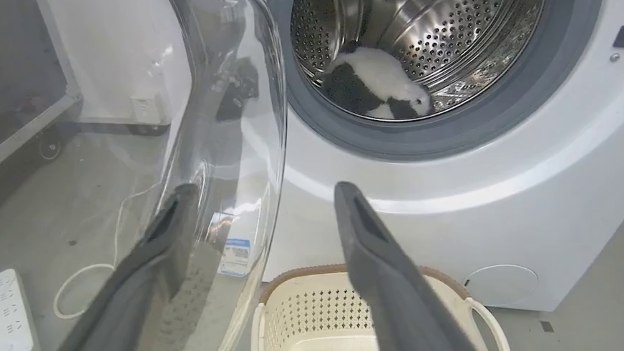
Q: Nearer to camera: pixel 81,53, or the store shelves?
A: not found
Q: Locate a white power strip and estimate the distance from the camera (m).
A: 1,322, 0.58 meters
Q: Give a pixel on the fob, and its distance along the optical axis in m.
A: fob not found
